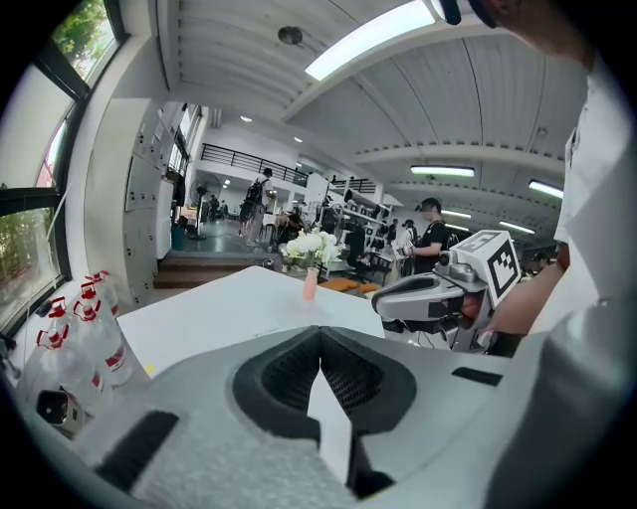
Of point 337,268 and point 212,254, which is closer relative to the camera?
point 212,254

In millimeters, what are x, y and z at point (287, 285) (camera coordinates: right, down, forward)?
(-148, 165, 714)

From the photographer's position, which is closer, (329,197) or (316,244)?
(316,244)

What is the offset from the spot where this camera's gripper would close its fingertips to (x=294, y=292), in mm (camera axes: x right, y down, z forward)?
(-114, 132, 554)

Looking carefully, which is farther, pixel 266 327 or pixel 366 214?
pixel 366 214

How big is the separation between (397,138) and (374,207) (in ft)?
5.61

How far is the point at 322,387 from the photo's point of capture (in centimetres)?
25.6

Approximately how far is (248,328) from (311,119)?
3.14m

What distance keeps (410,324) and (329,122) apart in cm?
316.5

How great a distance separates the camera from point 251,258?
2517 mm

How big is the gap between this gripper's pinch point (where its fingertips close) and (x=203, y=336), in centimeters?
39.5

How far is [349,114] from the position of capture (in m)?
1.88

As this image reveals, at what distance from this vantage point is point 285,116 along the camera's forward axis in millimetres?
1959

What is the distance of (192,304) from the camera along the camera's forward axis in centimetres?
39.7

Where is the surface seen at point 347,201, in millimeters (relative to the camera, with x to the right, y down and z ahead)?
(608, -1024, 2896)

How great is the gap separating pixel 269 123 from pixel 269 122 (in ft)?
0.08

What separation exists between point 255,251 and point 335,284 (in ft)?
5.79

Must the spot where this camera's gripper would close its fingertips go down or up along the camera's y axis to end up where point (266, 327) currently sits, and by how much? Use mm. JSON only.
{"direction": "down", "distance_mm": 173}

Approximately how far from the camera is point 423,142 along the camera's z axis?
1.96 meters

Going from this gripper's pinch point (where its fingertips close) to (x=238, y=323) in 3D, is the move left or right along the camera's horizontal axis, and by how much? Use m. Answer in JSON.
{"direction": "left", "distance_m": 0.244}

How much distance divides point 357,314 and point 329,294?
179mm

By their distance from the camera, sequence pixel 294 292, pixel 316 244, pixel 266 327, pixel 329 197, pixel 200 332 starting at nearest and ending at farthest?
pixel 200 332
pixel 266 327
pixel 316 244
pixel 294 292
pixel 329 197

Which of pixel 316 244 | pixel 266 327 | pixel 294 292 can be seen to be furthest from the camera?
pixel 294 292

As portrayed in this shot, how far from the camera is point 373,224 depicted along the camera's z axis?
3.85 meters

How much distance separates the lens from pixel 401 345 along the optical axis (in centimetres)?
6.6

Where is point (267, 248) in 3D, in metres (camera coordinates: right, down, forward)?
(-1.108, -0.090, 3.212)

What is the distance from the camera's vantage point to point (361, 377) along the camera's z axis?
6.0cm
